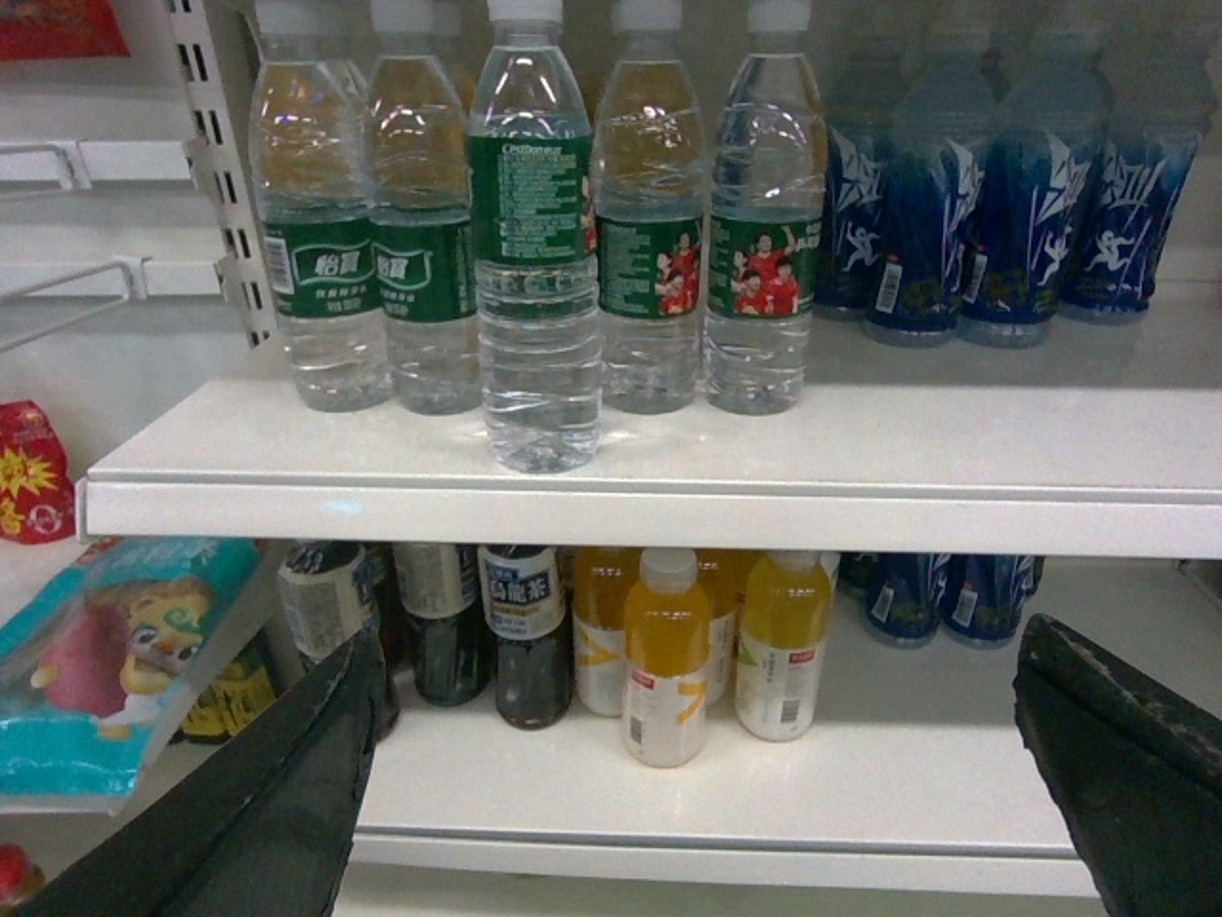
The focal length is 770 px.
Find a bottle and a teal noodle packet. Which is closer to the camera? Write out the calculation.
Bottle: pixel (527, 144), depth ≈ 32.7 cm
Teal noodle packet: pixel (107, 658), depth ≈ 57.0 cm
Depths: 32.7 < 57.0
Closer: bottle
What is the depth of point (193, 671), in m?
0.593
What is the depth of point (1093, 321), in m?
0.627
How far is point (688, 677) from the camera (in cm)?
54.9
